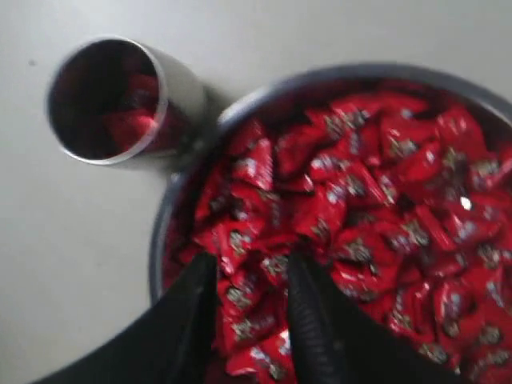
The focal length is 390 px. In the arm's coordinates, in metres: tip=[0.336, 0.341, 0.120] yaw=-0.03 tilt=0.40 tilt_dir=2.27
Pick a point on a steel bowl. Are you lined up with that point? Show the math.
Steel bowl: at (278, 102)
Going straight down, the gripper lands at: (301, 221)
Error right in the image ~ -0.015 m
Error up in the image ~ 0.068 m
Image right, in the arm's axes = (cos(yaw), sin(yaw)) = (cos(-0.03), sin(-0.03)) = (1.000, -0.030)
Image up, in the arm's axes = (-sin(yaw), cos(yaw)) = (0.030, 1.000)
Move = error right * image right + error up * image up = -0.015 * (1.000, -0.030) + 0.068 * (0.030, 1.000) = (-0.013, 0.068) m
New position = tip + move = (0.336, 0.341) + (-0.013, 0.068) = (0.323, 0.409) m
Distance to move = sqrt((-0.013)**2 + 0.068**2) = 0.069 m
Lined up (within 0.02 m)? 0.069 >= 0.02, so no
